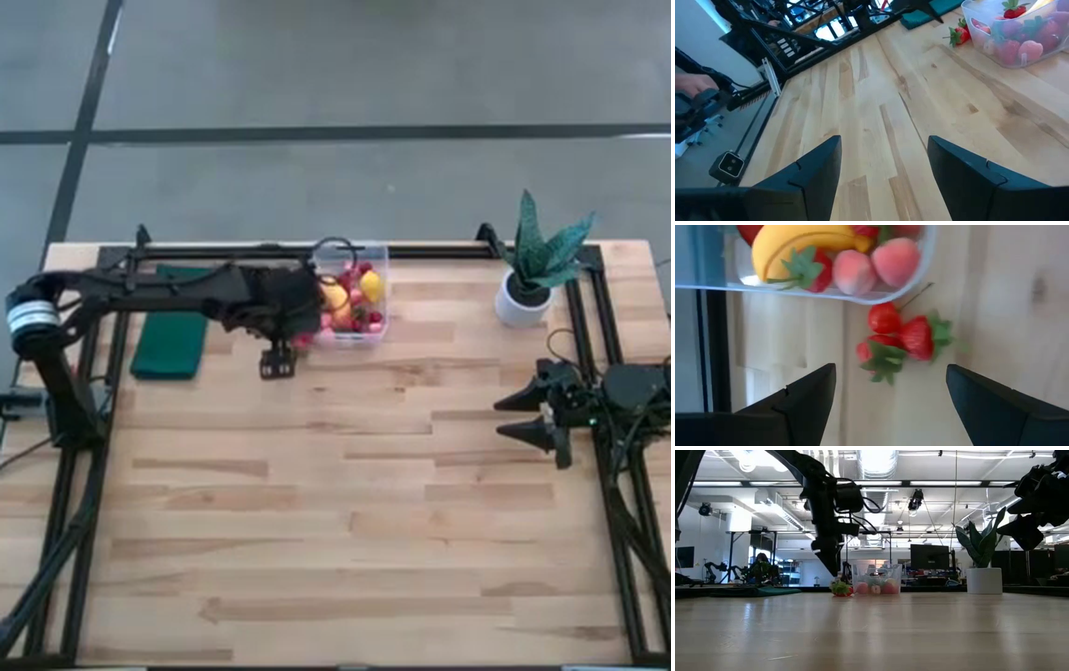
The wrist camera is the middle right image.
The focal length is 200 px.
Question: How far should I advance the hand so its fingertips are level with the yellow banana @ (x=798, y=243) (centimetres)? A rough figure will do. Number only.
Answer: 6

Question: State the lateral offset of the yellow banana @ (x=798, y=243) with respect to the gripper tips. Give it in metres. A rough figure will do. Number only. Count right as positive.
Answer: -0.06

